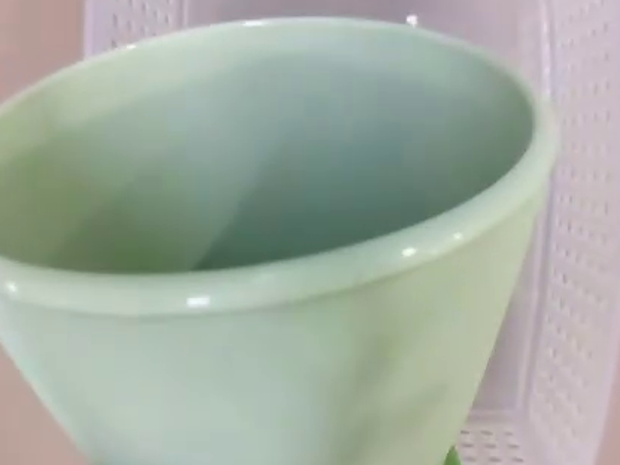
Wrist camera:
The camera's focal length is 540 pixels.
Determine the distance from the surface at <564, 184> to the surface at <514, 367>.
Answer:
0.097 metres.
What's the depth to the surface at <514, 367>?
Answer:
0.263 metres.
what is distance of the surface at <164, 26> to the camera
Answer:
0.253 metres.
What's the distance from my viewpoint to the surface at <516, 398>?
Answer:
0.263 metres.
